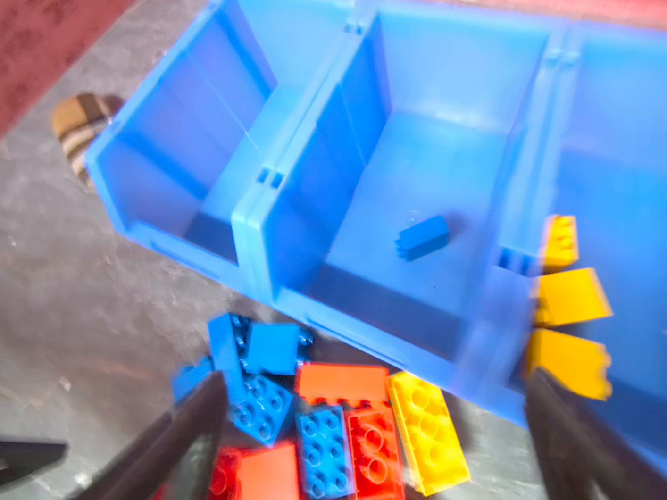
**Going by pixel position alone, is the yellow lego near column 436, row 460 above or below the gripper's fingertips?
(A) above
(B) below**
B

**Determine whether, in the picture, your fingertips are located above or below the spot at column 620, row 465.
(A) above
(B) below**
A

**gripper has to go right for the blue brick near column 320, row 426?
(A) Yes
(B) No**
B

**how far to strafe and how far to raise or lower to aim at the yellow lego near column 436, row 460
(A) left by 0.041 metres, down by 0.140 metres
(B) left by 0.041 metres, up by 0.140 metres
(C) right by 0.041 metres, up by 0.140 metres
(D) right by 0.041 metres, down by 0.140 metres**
D

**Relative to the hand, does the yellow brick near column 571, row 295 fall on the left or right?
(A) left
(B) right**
B

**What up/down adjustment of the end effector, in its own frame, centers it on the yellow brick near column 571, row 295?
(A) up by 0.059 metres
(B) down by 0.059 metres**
B

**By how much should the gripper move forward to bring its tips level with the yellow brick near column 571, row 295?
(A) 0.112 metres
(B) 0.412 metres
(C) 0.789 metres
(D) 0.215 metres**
A

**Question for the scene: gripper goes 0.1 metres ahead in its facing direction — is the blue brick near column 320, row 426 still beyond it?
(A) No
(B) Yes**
A

